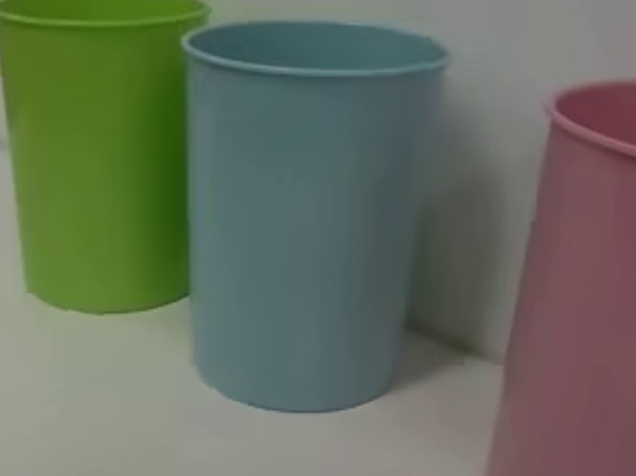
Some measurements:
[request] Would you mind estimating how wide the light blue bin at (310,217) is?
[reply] 14.1 cm
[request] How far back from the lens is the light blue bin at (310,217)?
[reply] 51.7 cm
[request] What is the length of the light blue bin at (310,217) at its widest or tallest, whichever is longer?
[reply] 26.6 cm
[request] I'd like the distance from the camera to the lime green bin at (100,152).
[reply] 63.7 cm
